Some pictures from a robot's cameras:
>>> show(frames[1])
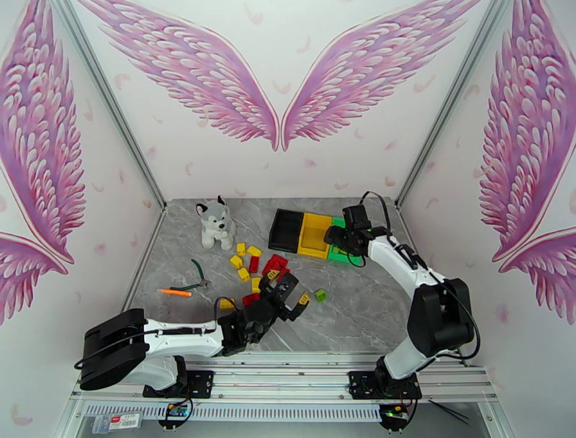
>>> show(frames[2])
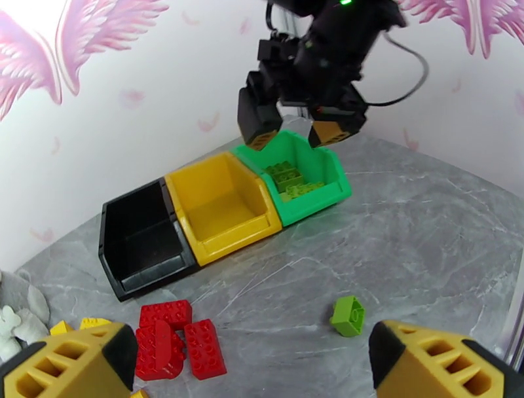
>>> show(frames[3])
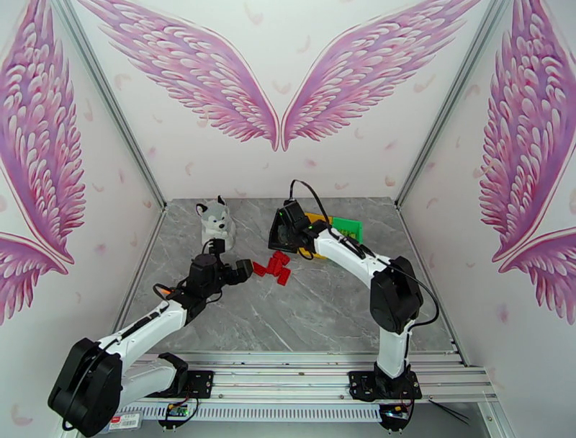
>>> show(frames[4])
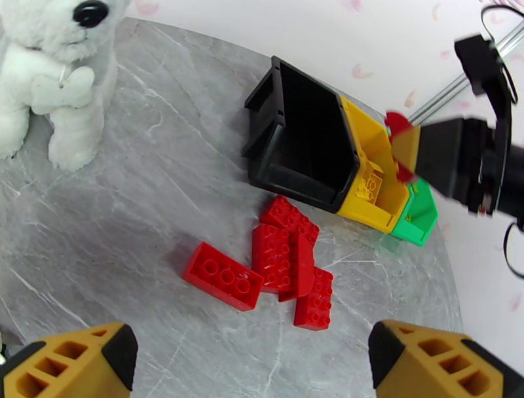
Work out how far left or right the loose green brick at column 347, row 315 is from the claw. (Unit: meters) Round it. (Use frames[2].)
0.09 to the right

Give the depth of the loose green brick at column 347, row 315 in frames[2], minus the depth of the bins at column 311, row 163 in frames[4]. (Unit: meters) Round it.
-0.15

